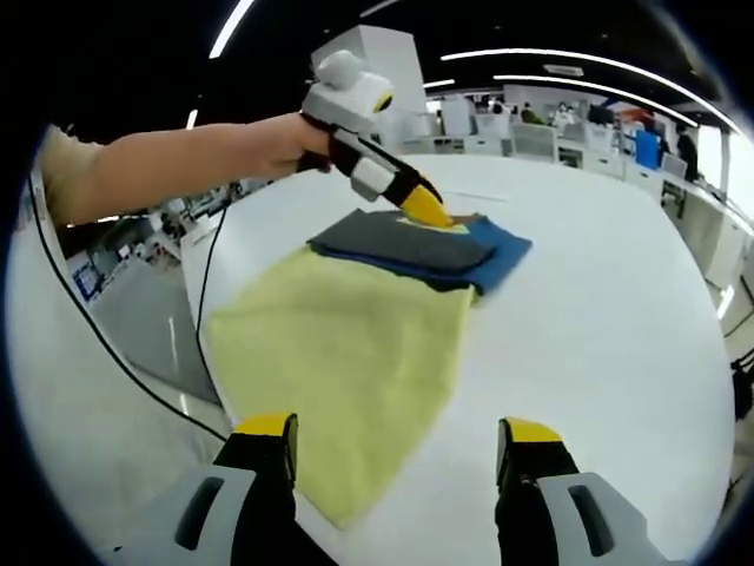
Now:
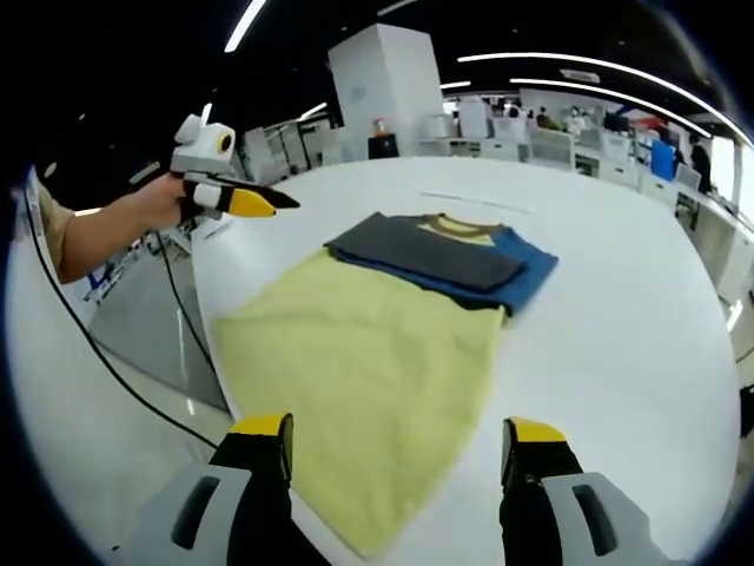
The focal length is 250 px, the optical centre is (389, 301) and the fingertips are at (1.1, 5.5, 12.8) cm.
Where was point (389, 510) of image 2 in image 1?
[364, 481]
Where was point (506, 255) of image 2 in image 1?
[478, 240]
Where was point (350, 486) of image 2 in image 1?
[329, 461]
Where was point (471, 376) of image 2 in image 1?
[442, 352]
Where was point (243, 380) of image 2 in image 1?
[233, 372]
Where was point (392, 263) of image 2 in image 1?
[370, 254]
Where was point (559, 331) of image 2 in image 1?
[530, 308]
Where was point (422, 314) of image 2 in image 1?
[397, 298]
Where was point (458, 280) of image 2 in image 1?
[431, 265]
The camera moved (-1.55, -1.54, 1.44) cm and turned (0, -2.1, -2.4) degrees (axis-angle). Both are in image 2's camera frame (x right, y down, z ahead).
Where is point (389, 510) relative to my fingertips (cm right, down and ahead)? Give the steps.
Same point in image 1: (364, 481)
Lens distortion: too large to triangulate
Estimated depth ≈ 11.7 cm
Right of the camera ≈ 0.0 cm
Down from the camera ≈ 13.1 cm
From the fingertips = (right, down, depth) − fingertips = (0.0, 13.1, 11.7) − (1.1, 5.5, 12.8) = (-1.1, 7.6, -1.1) cm
Between the fingers? no
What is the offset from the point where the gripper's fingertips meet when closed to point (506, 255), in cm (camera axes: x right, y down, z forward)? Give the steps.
Same point in image 1: (478, 240)
Lens distortion: too large to triangulate
Estimated depth ≈ 30.3 cm
Right of the camera ≈ 15.5 cm
Down from the camera ≈ -6.2 cm
From the fingertips = (right, down, depth) − fingertips = (15.5, -6.2, 30.3) − (1.1, 5.5, 12.8) = (14.4, -11.7, 17.5) cm
Between the fingers? no
